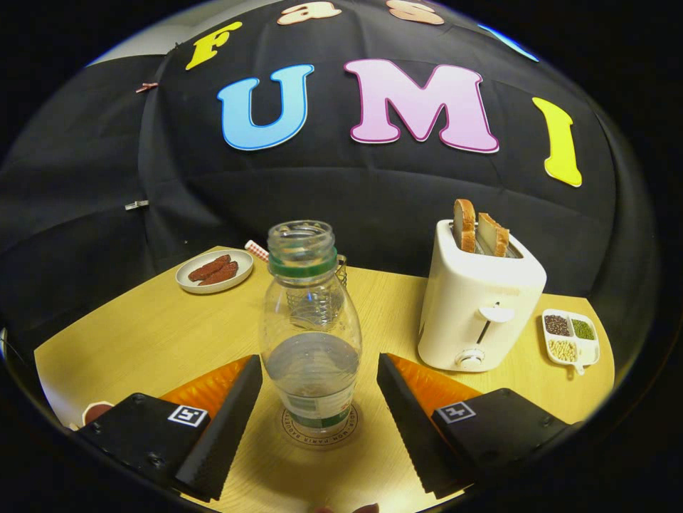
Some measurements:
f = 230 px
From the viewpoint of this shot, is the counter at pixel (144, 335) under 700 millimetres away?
yes
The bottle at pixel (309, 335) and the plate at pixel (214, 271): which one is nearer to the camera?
the bottle
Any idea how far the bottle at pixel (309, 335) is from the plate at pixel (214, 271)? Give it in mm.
473 millimetres
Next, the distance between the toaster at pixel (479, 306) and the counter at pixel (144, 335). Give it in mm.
506 millimetres
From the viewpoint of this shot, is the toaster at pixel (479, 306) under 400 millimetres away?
yes
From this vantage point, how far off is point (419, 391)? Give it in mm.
91 millimetres
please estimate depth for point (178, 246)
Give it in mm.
822 millimetres
